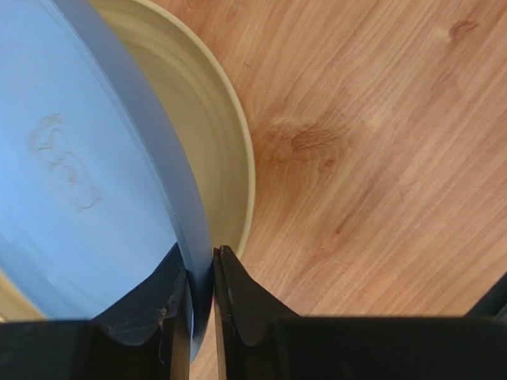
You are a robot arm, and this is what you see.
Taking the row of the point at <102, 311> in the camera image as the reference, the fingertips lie above it.
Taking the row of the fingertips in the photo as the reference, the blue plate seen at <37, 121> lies above it.
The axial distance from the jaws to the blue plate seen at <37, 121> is 0.04 metres.
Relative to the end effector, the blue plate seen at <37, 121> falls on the left.
